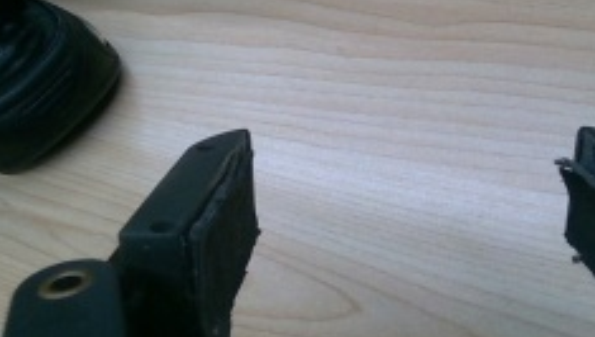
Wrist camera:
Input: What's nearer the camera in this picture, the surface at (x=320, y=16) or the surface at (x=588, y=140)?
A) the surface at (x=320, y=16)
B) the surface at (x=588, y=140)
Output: B
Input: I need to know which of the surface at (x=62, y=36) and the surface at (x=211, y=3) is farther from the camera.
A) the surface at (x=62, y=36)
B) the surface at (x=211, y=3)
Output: B
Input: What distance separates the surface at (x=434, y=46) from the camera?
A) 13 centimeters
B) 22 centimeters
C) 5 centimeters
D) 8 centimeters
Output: B
